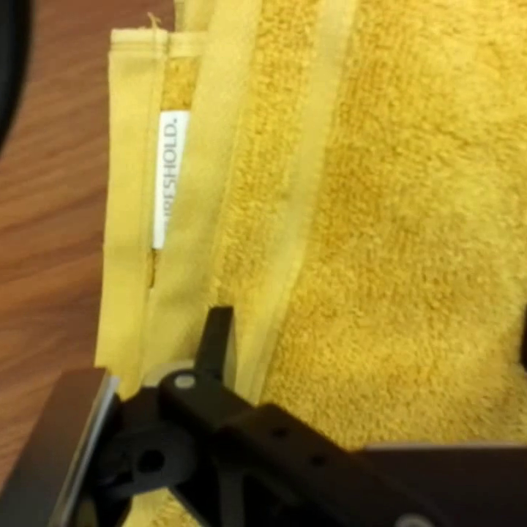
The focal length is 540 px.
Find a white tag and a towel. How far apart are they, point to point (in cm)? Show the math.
White tag: at (174, 119), depth ≈ 16.4 cm
Towel: at (467, 158), depth ≈ 15.6 cm
Offset across the image ≈ 8.8 cm
Depth offset = 16.4 − 15.6 = 0.8 cm
Total distance = √(offset across the image² + depth offset²) = √(8.8² + 0.8²) = 8.8 cm
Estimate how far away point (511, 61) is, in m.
0.156
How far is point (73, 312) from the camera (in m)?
0.190
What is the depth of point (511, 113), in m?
0.156
